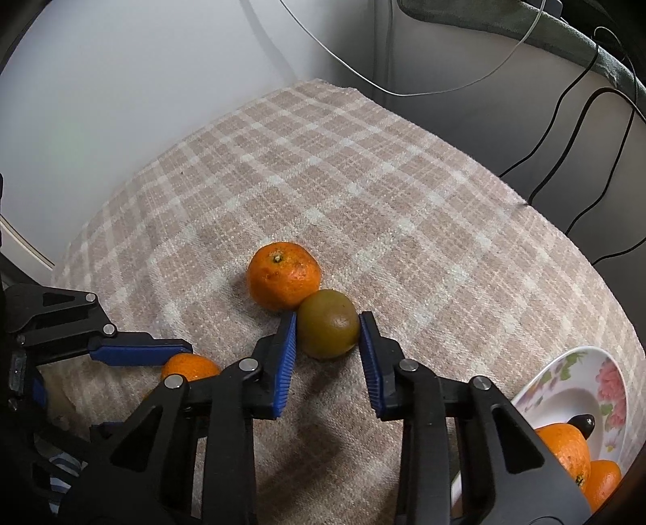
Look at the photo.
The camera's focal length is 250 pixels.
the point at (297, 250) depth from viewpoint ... 12.9 cm
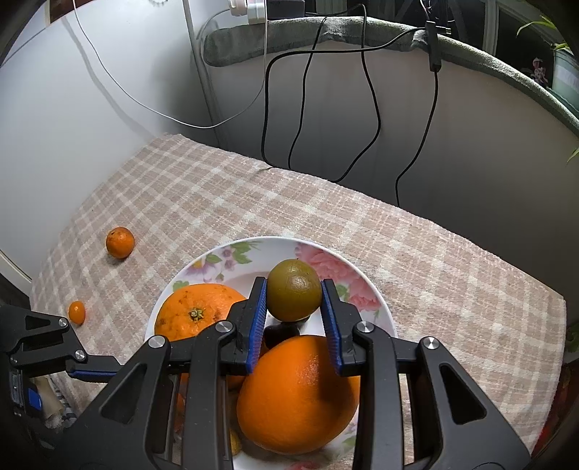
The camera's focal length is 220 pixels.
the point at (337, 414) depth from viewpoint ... 7.4 cm
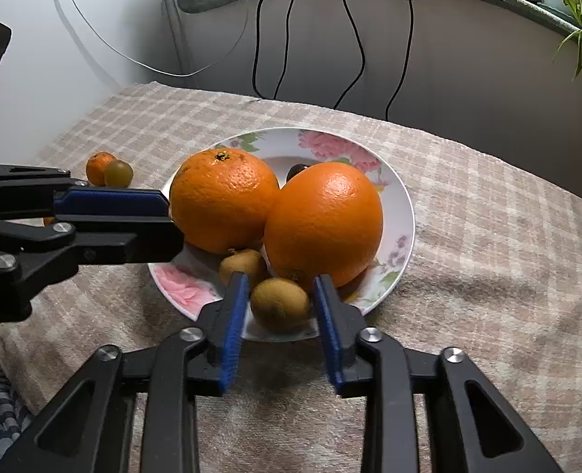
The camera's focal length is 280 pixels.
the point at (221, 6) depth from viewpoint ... 37.3 cm
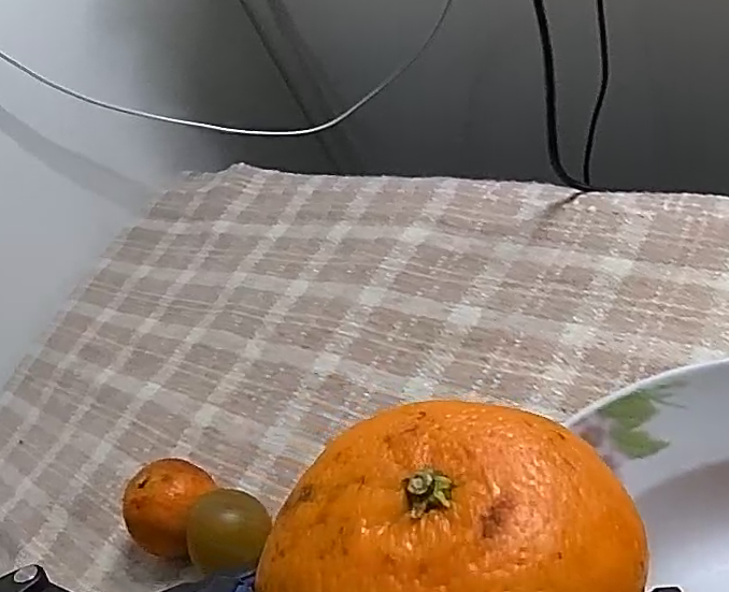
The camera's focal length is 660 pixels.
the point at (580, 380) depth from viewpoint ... 21.8 cm
